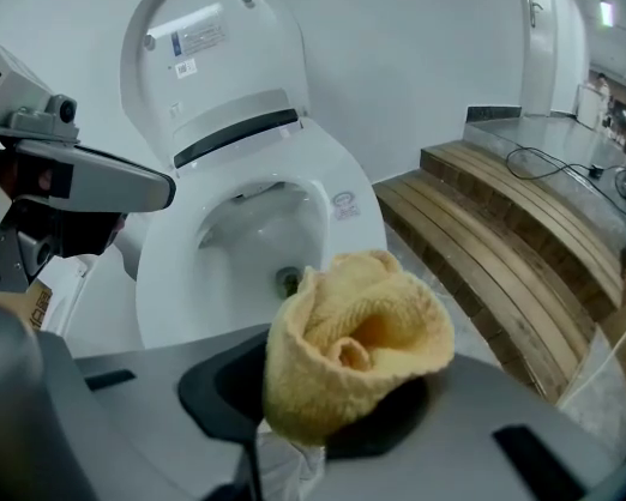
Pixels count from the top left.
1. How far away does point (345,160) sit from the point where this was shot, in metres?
0.252
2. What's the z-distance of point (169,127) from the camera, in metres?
0.316
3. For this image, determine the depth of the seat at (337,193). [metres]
0.215
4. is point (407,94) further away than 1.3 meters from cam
Nope.
